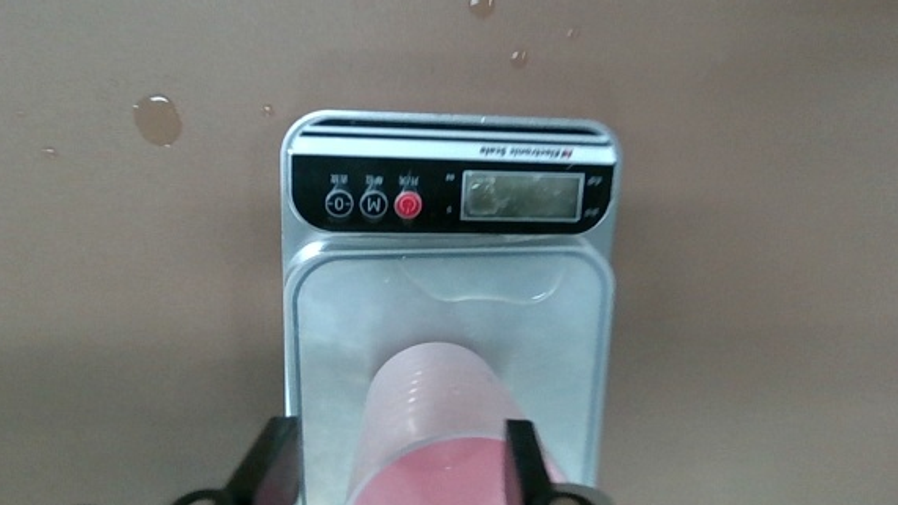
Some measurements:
Q1. Do we move right or left to line up with the grey kitchen scale at (x=450, y=309)?
A1. right

Q2. how should u move the fingers to reach the pink cup at (x=434, y=466) (side, height, depth)
A2. right by 0.3 inches; down by 0.9 inches; forward by 1.5 inches

Q3. Along the gripper frame's vertical axis, how far is the grey kitchen scale at (x=450, y=309) from where the gripper points?
A3. up by 0.6 inches

